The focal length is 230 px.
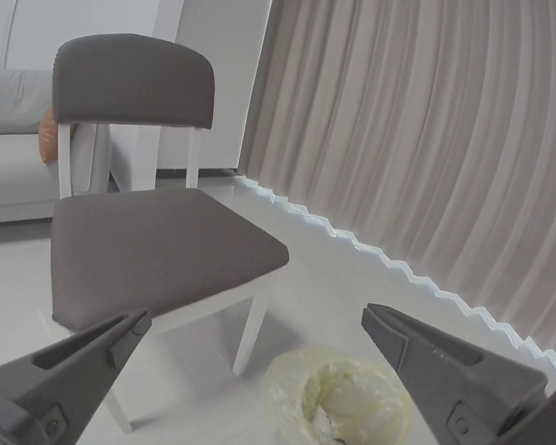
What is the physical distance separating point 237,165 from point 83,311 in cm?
223.5

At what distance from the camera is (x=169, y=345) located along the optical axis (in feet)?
2.016

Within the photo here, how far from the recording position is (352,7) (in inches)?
50.22

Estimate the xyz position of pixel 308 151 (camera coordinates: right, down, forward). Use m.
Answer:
(0.246, -0.544, 1.740)

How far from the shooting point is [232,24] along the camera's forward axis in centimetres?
155.4

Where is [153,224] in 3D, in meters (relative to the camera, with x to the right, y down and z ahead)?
(-0.223, 0.007, 0.385)

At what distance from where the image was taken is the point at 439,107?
43.17 inches

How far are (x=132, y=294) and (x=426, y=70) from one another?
168.4 cm

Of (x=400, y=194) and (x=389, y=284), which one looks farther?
(x=400, y=194)

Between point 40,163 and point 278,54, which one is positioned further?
point 278,54

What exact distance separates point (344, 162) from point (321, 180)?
21.2 centimetres

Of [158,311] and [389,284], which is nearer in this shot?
[158,311]

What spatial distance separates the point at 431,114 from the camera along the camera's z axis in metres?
1.164

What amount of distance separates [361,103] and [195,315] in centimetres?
162.9

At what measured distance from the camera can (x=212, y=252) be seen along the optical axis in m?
0.364

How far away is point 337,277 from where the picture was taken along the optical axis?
3.881 feet

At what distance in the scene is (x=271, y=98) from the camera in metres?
1.902

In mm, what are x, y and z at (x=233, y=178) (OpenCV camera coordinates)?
(-456, -452, 2319)

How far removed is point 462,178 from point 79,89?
5.217 feet

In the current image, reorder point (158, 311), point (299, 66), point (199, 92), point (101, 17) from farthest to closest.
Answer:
point (299, 66) > point (101, 17) > point (199, 92) > point (158, 311)

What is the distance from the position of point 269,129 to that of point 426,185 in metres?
1.348

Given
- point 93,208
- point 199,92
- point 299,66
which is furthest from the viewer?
point 299,66

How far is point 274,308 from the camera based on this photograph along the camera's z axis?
883 mm
